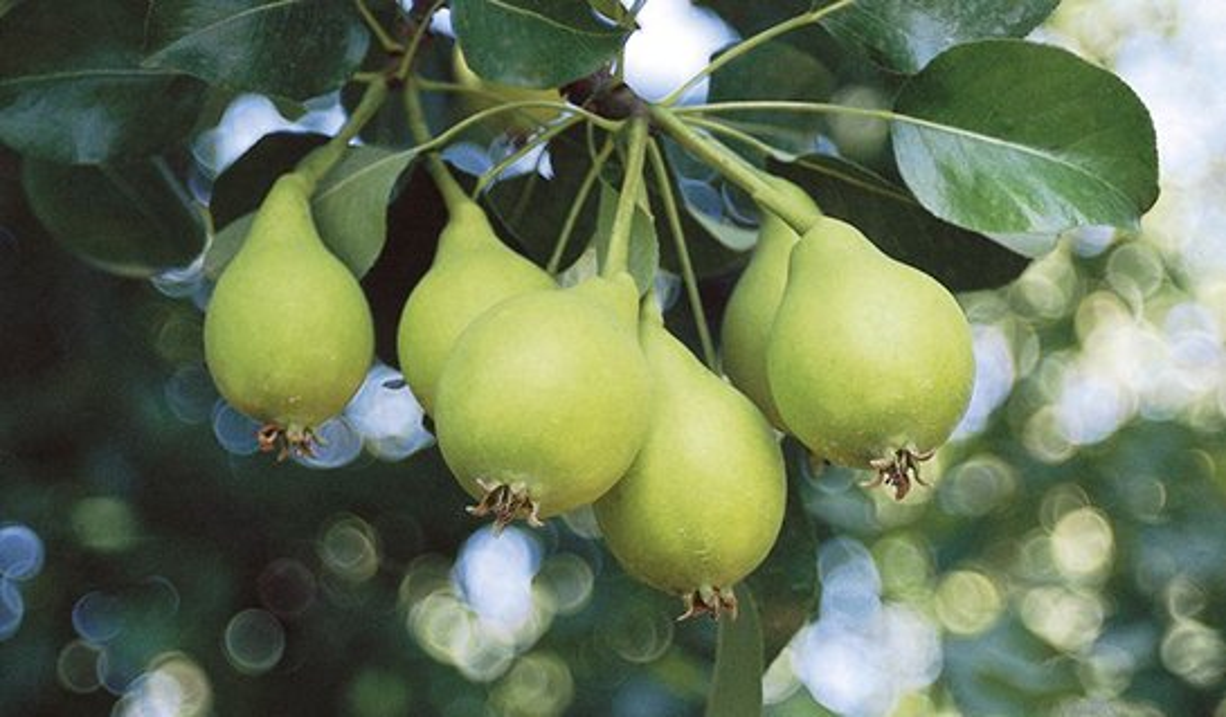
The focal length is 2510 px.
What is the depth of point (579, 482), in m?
0.554
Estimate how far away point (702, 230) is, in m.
0.776
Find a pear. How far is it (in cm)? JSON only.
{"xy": [696, 484], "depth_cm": 56.5}
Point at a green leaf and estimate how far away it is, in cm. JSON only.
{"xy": [1024, 140], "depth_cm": 63.1}
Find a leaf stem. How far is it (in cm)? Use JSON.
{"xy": [682, 255], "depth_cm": 68.2}
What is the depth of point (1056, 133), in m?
0.626
